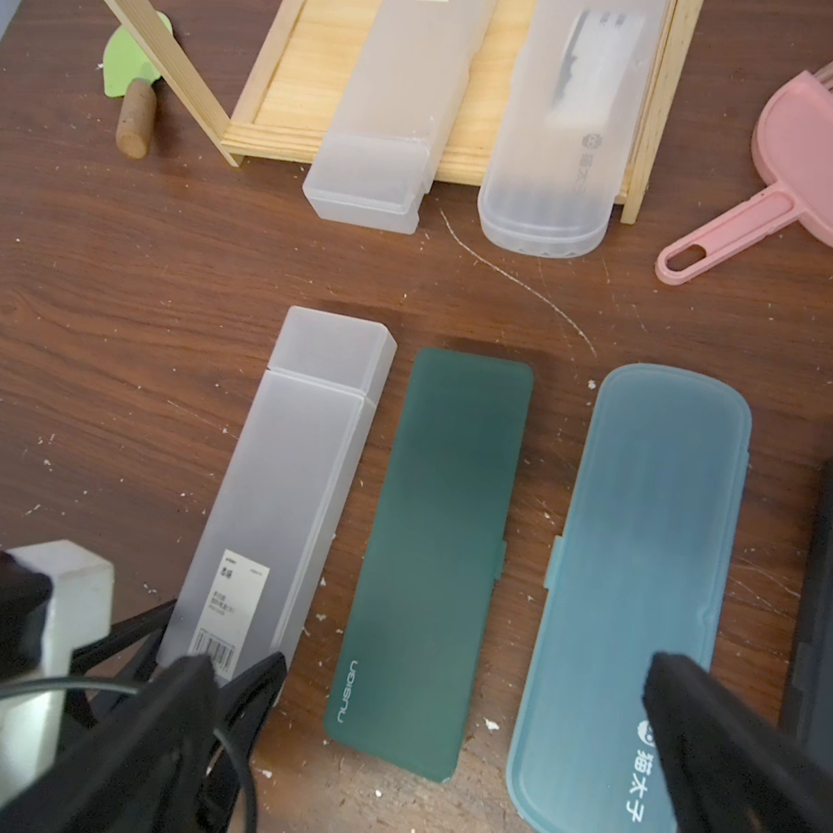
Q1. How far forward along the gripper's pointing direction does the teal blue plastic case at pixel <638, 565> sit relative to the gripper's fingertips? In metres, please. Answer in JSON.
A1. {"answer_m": 0.12}

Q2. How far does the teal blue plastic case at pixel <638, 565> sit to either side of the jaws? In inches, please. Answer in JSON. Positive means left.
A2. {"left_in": -4}

